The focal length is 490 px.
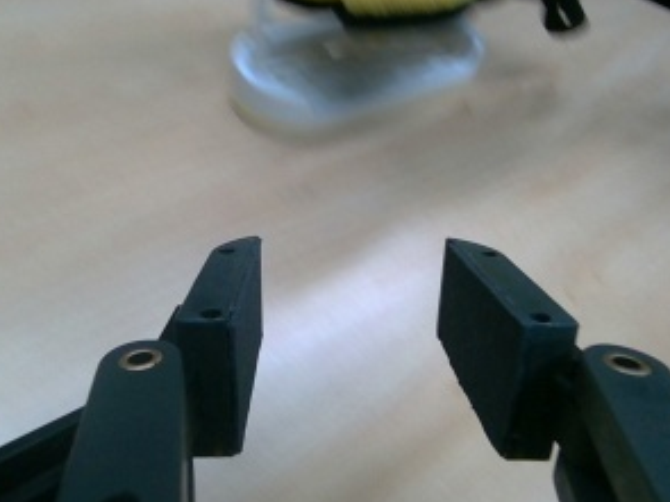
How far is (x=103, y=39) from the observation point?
276 mm

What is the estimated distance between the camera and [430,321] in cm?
19.1

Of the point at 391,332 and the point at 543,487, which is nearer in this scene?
the point at 543,487

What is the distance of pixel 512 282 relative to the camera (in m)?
0.085

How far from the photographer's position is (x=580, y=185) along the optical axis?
0.267 m

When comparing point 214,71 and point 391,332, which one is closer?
point 391,332

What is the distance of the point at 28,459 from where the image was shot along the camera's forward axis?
5.8 cm

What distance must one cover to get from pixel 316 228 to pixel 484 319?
0.132 meters

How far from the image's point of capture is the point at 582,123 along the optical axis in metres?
0.309

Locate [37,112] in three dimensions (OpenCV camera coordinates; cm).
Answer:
(-14.2, -6.6, 22.6)

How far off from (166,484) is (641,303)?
0.226 meters

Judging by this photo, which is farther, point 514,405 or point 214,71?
point 214,71

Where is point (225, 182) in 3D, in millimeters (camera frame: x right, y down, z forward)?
(-49, -31, 219)

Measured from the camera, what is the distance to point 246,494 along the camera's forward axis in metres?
0.139

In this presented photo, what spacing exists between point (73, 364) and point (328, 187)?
129 millimetres

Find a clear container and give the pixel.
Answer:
(357, 71)

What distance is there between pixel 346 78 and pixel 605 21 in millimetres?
291

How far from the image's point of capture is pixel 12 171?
200 mm
